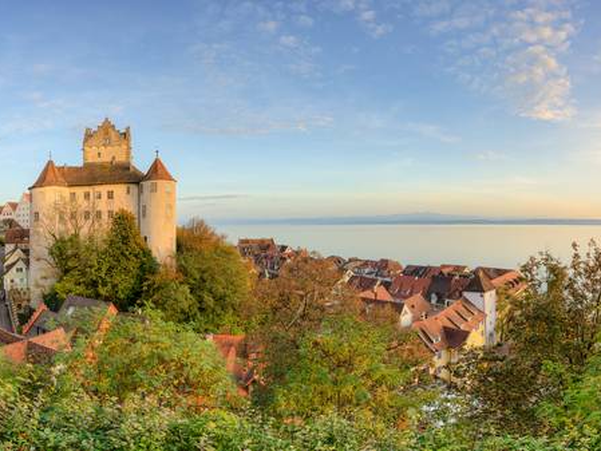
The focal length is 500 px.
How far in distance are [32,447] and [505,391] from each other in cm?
944

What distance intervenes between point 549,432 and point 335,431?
228 inches

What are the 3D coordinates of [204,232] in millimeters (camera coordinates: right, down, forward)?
(-8621, 606, 43789)

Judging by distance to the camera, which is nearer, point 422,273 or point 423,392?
point 423,392

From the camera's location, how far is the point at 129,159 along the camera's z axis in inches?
1836

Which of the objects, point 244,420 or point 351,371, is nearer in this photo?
point 244,420

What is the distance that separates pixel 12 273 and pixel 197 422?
4394 cm

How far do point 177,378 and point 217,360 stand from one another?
1.20 m

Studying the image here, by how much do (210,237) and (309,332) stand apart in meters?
29.9

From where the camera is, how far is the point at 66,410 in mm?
5728

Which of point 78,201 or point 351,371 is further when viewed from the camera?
point 78,201

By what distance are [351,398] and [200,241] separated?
99.2ft

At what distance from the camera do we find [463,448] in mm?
6718

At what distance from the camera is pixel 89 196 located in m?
40.3

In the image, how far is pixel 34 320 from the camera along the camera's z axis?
3185cm

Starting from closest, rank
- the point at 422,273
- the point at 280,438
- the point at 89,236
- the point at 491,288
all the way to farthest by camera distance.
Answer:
the point at 280,438 < the point at 89,236 < the point at 491,288 < the point at 422,273

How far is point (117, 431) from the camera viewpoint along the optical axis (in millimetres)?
5301

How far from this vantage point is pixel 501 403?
10.8 m

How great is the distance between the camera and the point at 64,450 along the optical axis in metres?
4.92

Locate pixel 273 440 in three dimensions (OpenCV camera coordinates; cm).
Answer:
(-31, 244, 561)

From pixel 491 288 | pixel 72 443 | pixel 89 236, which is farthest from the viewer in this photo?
pixel 491 288

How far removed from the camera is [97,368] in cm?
1002

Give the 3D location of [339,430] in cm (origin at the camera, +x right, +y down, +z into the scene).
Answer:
(48, 258, 632)
